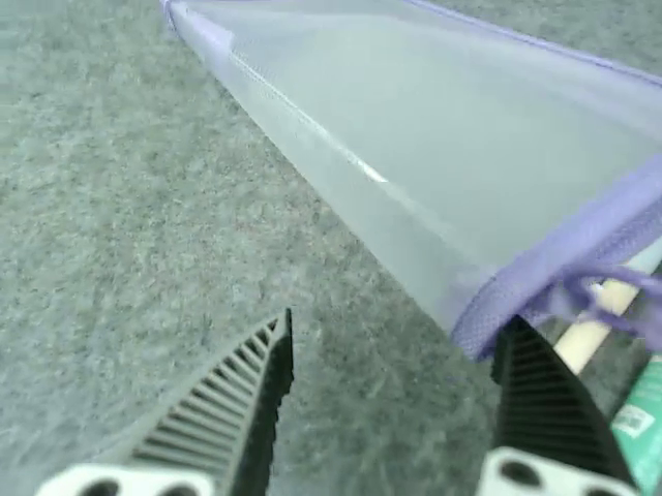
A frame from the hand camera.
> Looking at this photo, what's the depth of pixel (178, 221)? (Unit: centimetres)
21.3 centimetres
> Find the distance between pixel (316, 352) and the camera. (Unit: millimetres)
188 millimetres
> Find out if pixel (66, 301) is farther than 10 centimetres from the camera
Yes
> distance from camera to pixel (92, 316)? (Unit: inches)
7.6 inches
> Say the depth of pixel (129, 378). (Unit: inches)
7.2 inches
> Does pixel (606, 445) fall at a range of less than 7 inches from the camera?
Yes
